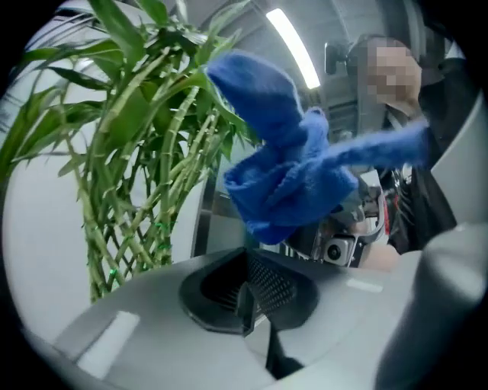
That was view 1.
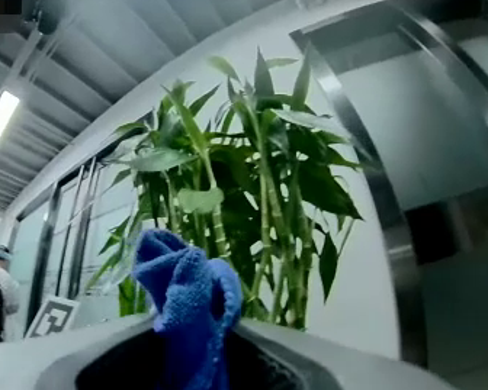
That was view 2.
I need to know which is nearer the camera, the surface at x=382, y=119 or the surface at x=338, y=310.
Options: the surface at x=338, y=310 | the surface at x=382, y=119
the surface at x=338, y=310
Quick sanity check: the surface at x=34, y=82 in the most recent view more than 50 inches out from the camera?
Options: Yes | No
Yes
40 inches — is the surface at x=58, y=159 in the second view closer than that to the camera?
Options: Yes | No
No
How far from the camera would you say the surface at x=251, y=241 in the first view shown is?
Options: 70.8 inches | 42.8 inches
42.8 inches
